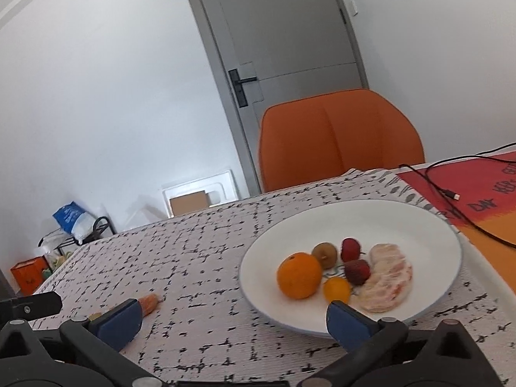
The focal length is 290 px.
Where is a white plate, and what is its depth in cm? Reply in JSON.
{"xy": [429, 243], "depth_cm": 22.5}
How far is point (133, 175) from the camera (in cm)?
180.0
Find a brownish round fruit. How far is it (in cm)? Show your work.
Location: (326, 253)
Edge pixels: (318, 244), (334, 265)
Span in pixels = √((334 - 318)² + (265 - 244)²) = 26 px
Physical span ≈ 2.6 cm
Distance = focal length · physical span / span in pixels = 290 · 2.6 / 26 = 29.0 cm
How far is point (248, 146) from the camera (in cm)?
166.6
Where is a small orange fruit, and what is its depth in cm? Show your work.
Location: (298, 274)
Edge pixels: (283, 293), (316, 259)
Span in pixels = √((316 - 283)² + (293 - 259)²) = 47 px
Physical span ≈ 4.1 cm
Distance = focal length · physical span / span in pixels = 290 · 4.1 / 47 = 25.3 cm
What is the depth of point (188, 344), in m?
0.246
